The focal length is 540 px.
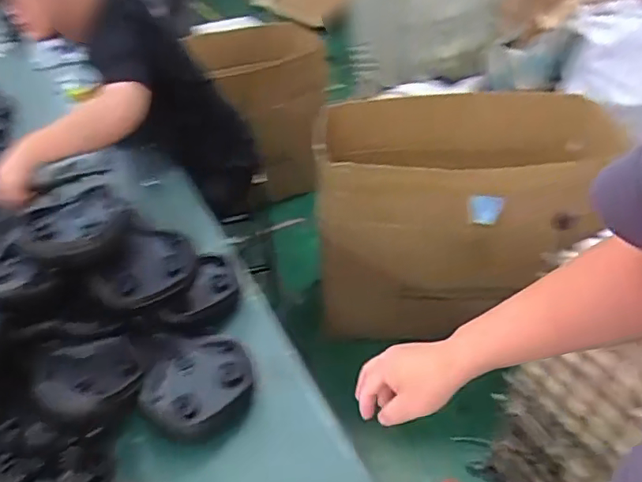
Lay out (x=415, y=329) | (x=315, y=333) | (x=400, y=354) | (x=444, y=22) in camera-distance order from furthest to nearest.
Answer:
(x=444, y=22) > (x=315, y=333) > (x=415, y=329) > (x=400, y=354)

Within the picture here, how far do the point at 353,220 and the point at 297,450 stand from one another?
835 millimetres

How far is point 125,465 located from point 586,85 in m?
1.594

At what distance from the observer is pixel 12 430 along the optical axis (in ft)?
2.666

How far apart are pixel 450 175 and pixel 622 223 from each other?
1130 millimetres

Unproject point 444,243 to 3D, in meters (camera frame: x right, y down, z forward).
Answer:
(0.367, 0.008, 1.652)

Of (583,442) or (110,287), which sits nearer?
(110,287)

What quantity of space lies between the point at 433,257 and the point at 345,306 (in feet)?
1.036

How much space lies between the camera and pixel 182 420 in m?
0.798

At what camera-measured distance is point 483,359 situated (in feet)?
1.887

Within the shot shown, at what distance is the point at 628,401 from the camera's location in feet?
3.110

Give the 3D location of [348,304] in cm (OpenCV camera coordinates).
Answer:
(8.7, 20.5, 175.7)

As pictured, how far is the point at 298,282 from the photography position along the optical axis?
7.205 feet

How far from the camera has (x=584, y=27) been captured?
1.729 meters

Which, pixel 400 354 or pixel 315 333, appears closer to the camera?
pixel 400 354

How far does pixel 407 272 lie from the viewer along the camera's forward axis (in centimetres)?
172.0

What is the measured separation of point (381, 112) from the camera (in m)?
1.615

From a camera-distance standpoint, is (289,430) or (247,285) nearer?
(289,430)

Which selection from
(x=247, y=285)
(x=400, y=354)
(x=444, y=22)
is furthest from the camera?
(x=444, y=22)

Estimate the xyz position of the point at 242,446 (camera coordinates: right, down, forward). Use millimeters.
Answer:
(-123, 317, 827)

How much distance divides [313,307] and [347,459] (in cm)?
132.6

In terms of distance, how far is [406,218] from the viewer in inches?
62.45

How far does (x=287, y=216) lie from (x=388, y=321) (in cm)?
90.4
